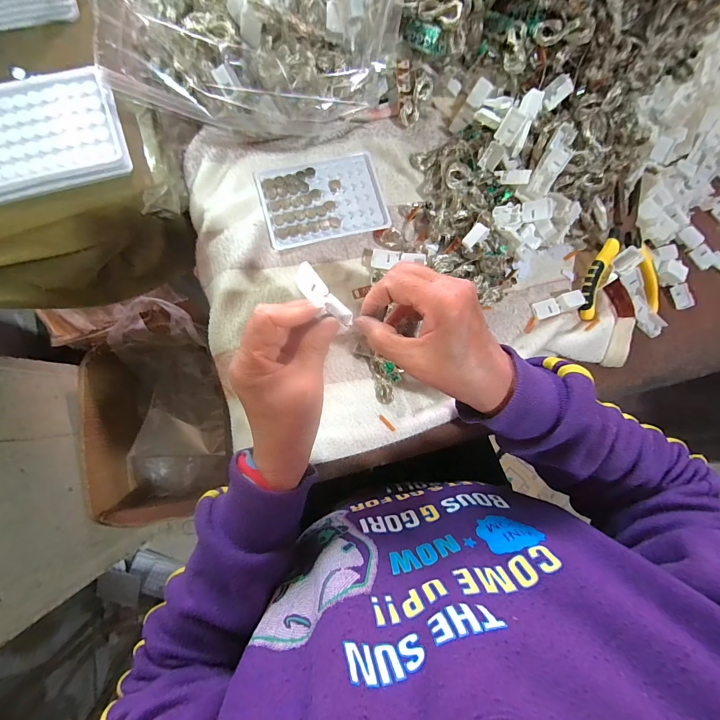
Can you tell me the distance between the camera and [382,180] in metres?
0.380

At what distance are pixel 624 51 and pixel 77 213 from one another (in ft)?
1.780

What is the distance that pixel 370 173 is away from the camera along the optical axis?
1.241 feet

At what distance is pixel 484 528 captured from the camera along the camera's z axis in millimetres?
255

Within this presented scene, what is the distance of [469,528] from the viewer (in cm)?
26.2

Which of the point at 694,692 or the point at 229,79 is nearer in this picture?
the point at 694,692

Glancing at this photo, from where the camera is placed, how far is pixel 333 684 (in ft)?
0.530

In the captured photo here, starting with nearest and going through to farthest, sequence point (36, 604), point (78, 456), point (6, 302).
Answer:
point (6, 302), point (36, 604), point (78, 456)

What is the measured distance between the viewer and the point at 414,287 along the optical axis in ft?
0.704

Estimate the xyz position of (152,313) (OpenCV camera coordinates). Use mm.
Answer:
(-486, -109, 788)

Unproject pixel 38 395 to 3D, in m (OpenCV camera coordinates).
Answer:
(-0.630, 0.069, 0.659)

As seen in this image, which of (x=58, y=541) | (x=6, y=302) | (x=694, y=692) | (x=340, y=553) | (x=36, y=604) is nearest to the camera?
(x=694, y=692)

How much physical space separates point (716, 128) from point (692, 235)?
0.498ft

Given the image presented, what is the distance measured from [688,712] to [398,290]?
0.238 meters

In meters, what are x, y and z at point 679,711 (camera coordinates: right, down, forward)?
(0.136, 0.150, 0.143)

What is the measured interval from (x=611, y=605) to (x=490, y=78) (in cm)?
47.5

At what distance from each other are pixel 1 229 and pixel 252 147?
0.837 feet

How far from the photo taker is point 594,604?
0.186 meters

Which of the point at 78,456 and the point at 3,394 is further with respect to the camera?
the point at 78,456

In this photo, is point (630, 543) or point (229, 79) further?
point (229, 79)

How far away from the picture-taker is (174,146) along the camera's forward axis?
0.366 m

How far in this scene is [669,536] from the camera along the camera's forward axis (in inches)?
8.77

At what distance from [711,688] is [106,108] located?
0.551 m
